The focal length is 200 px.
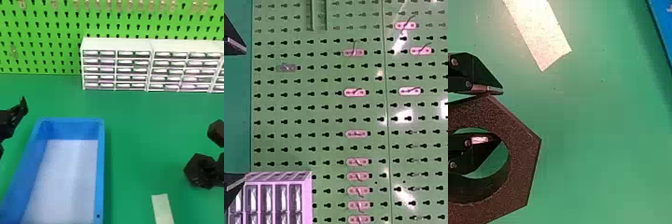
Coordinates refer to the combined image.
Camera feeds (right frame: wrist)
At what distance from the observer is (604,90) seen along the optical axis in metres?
0.278

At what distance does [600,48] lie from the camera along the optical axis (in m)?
0.274

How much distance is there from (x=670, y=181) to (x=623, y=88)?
190 mm

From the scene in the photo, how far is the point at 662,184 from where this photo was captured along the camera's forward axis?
0.323 meters

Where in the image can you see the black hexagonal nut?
(523, 163)

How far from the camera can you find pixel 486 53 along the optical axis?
22.5 cm

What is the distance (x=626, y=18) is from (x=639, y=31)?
0.030 m

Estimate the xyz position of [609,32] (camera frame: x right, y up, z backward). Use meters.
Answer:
(0.069, 0.112, -0.277)

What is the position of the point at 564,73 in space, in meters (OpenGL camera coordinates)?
(0.007, 0.049, -0.256)

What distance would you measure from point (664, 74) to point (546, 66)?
0.667 feet

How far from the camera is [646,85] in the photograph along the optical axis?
0.997 ft

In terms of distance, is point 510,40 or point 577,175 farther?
point 577,175

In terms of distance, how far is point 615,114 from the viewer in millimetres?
285

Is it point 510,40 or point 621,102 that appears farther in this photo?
point 621,102

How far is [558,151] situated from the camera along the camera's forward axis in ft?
0.842

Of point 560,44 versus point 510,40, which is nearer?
point 510,40

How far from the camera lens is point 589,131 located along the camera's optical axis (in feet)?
0.890

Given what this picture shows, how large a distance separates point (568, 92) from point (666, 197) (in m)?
0.254
